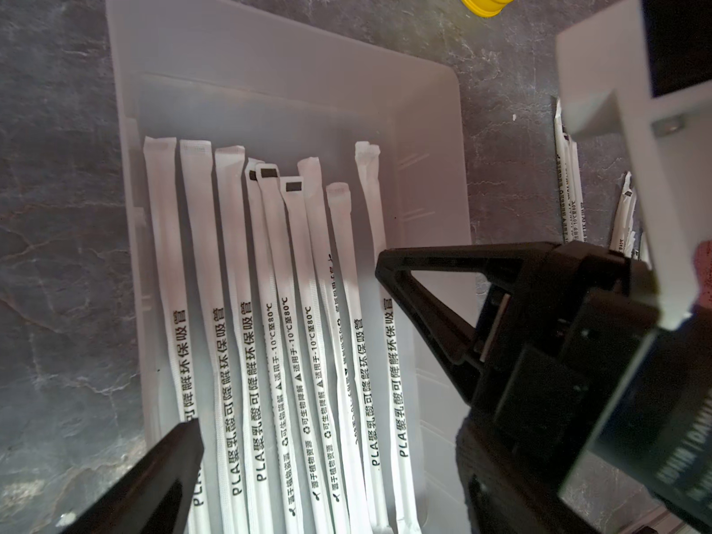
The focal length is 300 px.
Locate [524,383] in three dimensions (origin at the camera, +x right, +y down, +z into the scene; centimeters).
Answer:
(5.4, 3.5, 10.3)

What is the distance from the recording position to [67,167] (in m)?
0.12

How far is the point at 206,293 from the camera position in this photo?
0.488 feet

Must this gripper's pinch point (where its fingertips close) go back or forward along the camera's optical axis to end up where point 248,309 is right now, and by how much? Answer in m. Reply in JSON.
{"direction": "forward", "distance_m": 0.064}

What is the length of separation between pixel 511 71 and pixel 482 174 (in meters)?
0.12

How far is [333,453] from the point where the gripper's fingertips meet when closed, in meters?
0.11

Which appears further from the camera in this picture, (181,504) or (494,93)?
(494,93)

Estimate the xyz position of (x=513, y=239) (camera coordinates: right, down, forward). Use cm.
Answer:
(15.2, -2.5, 31.1)

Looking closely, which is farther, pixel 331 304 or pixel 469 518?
pixel 331 304

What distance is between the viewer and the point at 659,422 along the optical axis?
9.7cm

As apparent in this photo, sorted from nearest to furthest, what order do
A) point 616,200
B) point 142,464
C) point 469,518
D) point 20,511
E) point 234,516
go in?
point 142,464
point 469,518
point 20,511
point 234,516
point 616,200

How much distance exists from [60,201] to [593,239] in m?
0.51

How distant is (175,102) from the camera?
0.491ft

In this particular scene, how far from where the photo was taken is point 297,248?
17.7 cm

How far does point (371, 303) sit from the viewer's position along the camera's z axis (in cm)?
21.0

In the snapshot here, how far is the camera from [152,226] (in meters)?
0.14

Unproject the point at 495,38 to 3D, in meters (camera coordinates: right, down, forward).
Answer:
(0.134, -0.209, 0.306)

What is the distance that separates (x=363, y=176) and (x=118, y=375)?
0.18 meters

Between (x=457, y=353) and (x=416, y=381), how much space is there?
9.6 cm

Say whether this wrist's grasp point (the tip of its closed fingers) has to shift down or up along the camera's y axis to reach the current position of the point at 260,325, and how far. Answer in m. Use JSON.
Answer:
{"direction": "up", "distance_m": 0.019}

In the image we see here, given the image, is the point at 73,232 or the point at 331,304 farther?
the point at 331,304

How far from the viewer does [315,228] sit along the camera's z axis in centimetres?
18.5

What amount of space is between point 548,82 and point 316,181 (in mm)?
329

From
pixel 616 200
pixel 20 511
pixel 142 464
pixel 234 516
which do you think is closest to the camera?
pixel 142 464

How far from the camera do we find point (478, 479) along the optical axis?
86mm

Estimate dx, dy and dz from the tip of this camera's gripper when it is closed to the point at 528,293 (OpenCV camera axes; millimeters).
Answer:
(71, -41, 20)

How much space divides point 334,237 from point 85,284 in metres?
0.13
